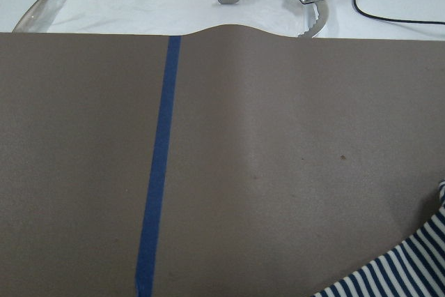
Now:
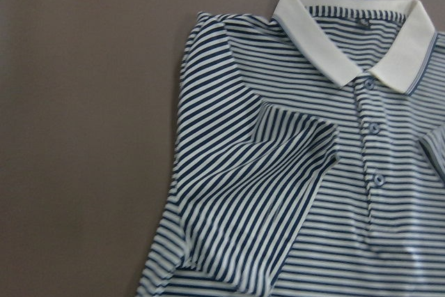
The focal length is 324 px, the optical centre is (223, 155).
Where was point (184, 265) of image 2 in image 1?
out of view
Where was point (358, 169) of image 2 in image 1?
out of view
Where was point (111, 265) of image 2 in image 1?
out of view
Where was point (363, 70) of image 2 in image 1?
out of view
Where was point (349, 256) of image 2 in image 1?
out of view
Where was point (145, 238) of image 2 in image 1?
out of view
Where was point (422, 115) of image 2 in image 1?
out of view
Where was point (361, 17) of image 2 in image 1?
out of view
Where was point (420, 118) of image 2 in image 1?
out of view
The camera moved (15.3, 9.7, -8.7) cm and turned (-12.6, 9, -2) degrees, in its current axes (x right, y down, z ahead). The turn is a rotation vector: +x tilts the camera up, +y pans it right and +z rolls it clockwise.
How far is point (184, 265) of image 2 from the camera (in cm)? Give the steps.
In image 1: out of view, so can't triangulate
Depth: about 24.7 cm
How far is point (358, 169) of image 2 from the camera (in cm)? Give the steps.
In image 1: out of view, so can't triangulate
Depth: about 29.4 cm
